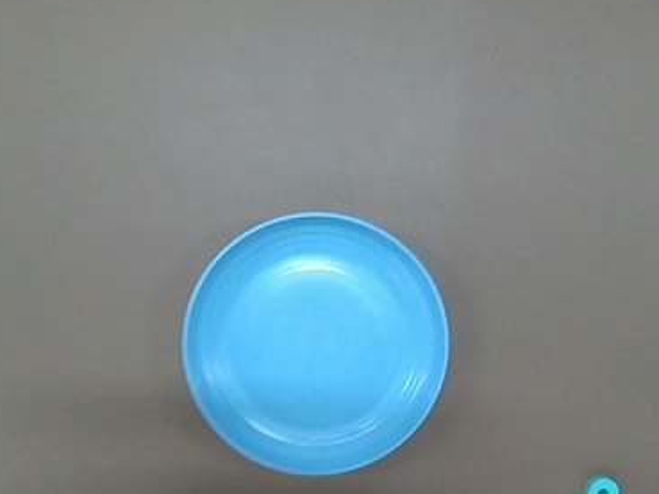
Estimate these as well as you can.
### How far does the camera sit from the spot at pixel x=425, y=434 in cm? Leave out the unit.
54.0

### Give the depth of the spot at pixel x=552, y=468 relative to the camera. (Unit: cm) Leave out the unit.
54.4

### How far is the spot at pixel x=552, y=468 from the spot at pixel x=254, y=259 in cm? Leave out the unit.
29.0

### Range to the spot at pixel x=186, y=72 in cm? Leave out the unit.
53.2

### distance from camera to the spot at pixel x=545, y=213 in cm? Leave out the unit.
54.3

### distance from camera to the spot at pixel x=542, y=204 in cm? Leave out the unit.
54.3

